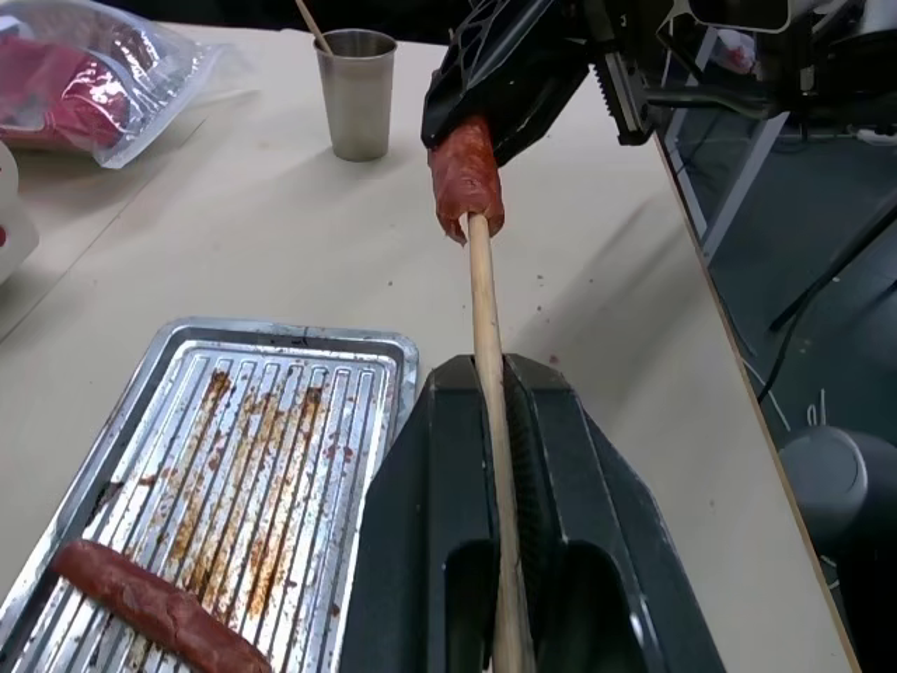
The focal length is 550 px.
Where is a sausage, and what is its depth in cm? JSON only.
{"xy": [466, 174], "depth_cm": 14.1}
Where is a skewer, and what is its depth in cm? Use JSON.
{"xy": [484, 323], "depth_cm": 10.2}
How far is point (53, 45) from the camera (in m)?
0.372
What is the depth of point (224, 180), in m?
0.420
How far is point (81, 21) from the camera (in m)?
0.391
